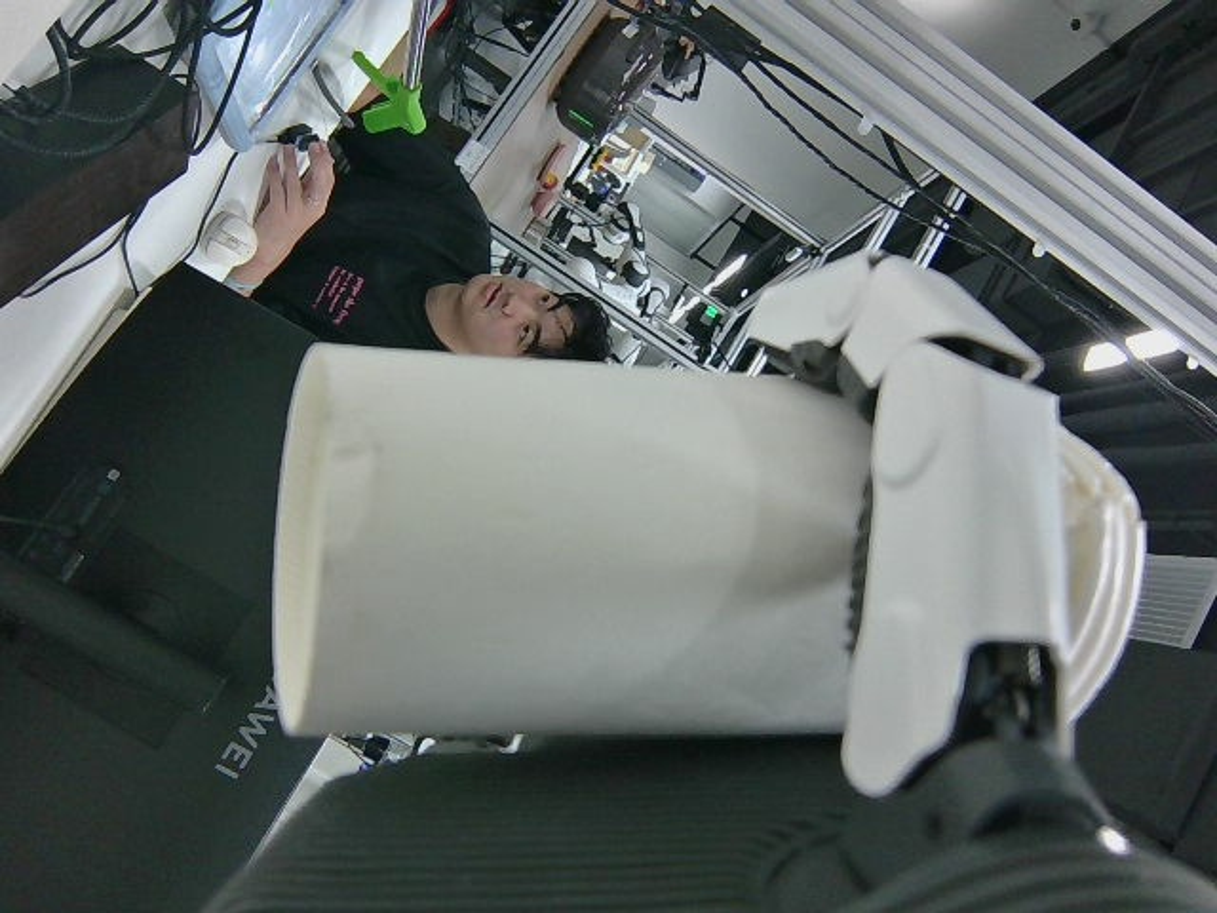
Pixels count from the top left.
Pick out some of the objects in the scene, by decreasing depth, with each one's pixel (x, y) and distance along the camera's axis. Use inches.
- green plastic clamp: [402, 107]; 43.6 in
- white round device: [229, 240]; 40.4 in

